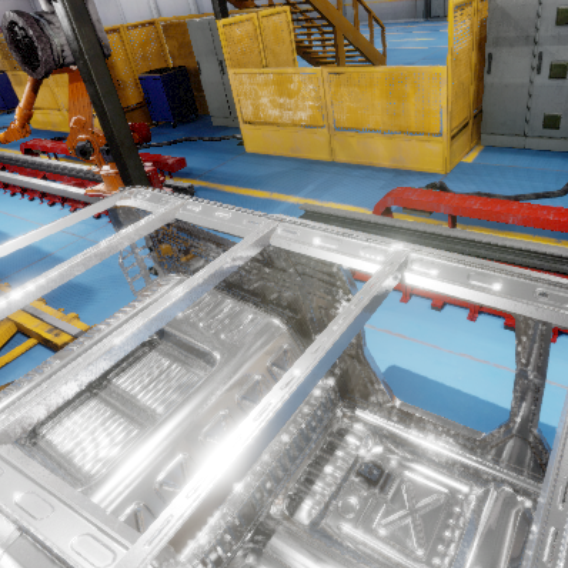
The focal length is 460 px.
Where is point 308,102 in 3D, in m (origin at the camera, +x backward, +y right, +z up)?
(-7.30, 0.43, 2.98)

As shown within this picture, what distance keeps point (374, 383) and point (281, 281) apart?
2.54 ft

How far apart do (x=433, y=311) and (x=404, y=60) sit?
12.7 metres

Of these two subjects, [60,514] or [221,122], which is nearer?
[60,514]

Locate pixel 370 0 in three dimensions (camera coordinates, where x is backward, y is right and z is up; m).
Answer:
(-22.96, 4.60, 14.96)

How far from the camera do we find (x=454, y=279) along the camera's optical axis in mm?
1486

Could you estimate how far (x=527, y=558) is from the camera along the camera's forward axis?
0.79m

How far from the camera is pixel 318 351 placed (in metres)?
1.30

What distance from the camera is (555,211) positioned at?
3952mm

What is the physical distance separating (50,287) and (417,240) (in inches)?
138

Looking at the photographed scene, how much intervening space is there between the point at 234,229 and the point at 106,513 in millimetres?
1278

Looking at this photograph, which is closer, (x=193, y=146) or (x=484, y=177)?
(x=484, y=177)

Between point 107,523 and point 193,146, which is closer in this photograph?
point 107,523

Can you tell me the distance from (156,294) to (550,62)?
20.5 feet

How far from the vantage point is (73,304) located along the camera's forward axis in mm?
5313

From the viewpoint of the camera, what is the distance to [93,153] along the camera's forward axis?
657cm

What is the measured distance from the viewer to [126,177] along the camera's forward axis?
4.89 m

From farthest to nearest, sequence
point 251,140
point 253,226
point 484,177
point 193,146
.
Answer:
point 193,146
point 251,140
point 484,177
point 253,226

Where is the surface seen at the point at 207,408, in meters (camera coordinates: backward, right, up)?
(-2.35, -0.36, -0.61)

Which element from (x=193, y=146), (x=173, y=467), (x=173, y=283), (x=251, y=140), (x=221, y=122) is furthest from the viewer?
(x=221, y=122)

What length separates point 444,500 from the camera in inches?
94.0

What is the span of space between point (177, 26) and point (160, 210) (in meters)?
10.4

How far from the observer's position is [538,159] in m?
6.36
